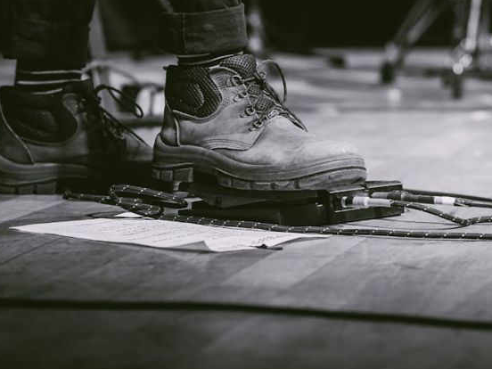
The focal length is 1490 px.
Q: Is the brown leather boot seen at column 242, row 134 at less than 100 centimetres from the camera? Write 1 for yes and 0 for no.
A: 0
